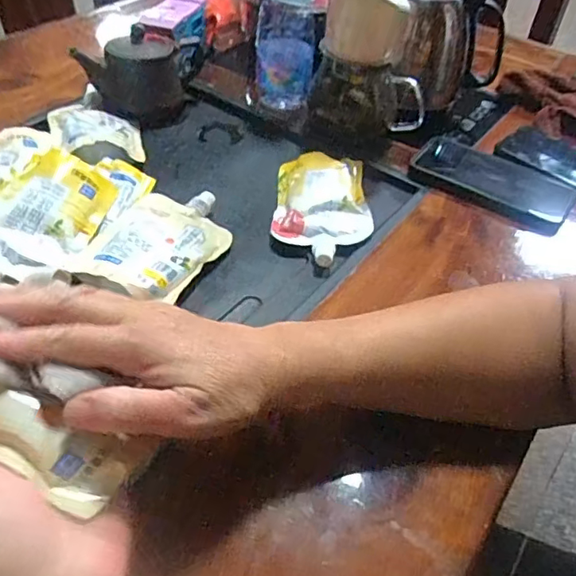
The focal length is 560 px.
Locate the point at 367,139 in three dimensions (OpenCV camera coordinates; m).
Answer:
(0.088, -0.164, 0.620)

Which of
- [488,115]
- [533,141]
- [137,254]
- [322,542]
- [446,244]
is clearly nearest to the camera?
[322,542]

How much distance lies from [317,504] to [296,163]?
13.72 inches

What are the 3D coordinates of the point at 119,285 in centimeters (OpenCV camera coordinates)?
(-12.4, -0.2, 42.4)

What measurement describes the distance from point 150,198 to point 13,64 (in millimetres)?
329

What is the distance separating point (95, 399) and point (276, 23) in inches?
19.30

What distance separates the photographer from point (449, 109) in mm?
686

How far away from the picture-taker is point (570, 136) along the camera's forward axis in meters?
0.65

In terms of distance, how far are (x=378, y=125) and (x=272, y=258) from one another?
21.9 centimetres

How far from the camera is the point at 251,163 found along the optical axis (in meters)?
0.61

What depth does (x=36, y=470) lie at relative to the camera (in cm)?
27.9

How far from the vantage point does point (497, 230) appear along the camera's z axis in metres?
0.53

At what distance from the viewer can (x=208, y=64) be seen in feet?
2.41

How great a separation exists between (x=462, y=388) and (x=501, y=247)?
0.22m

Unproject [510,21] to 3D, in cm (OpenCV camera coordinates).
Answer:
(60.3, -72.2, 149.8)

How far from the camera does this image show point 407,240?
0.51m

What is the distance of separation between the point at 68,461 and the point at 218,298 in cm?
20.1

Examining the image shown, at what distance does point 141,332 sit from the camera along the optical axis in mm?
291

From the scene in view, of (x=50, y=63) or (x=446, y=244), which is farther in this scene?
(x=50, y=63)

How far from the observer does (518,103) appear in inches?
28.25

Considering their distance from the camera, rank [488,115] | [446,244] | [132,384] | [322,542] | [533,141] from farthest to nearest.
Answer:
[488,115] → [533,141] → [446,244] → [322,542] → [132,384]

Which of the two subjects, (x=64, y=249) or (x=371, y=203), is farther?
(x=371, y=203)

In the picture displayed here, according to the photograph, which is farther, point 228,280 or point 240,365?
point 228,280
